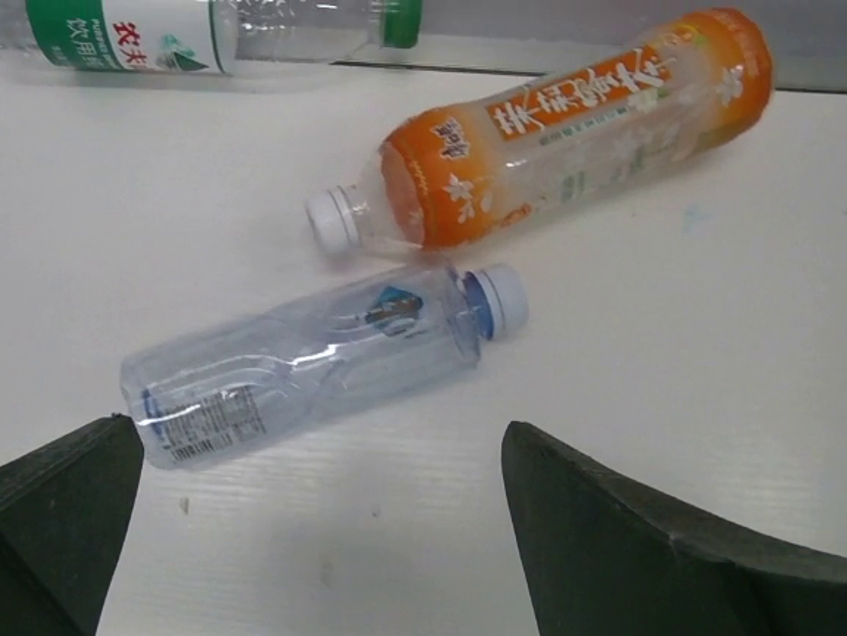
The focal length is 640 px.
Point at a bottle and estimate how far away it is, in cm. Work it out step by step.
Position in the image: (362, 342)
Edges: (308, 297), (347, 413)
Apparent size = sqrt((347 - 308)^2 + (413 - 297)^2) = 122 px
Real size: about 5.4 cm
Depth = focal length * real size / apparent size = 640 * 5.4 / 122 = 28.3 cm
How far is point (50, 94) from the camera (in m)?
0.355
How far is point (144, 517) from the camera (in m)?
0.307
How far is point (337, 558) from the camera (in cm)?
30.1
